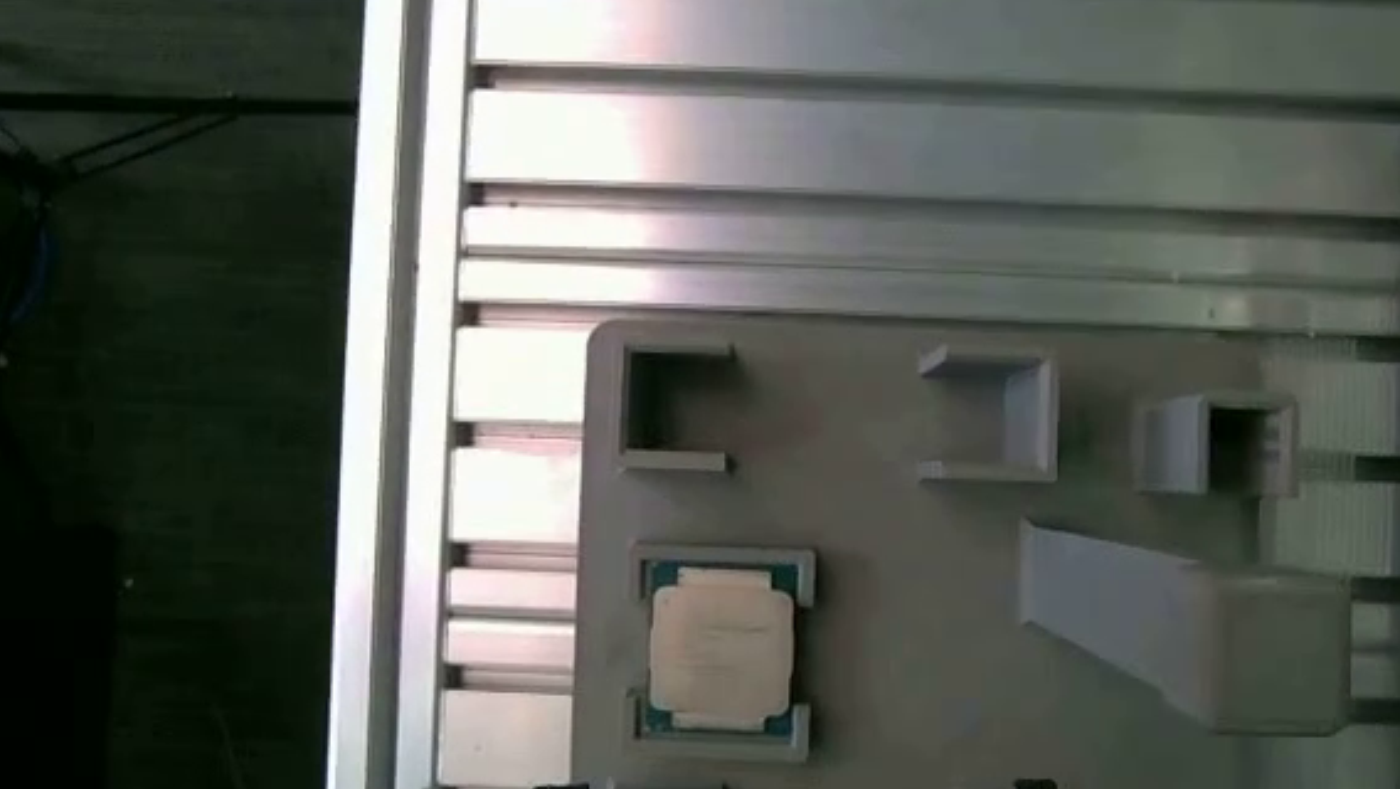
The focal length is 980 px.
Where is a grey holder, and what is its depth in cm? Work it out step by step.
Location: (1245, 649)
Edge pixels: (1169, 704), (1195, 564)
Size in pixels = √((1195 - 1169)² + (704 - 564)²) = 142 px
Physical size ≈ 2.7 cm
Depth = focal length · physical size / size in pixels = 980 · 2.7 / 142 = 18.6 cm
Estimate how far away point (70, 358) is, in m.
1.182
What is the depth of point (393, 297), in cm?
32.4
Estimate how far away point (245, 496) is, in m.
1.171
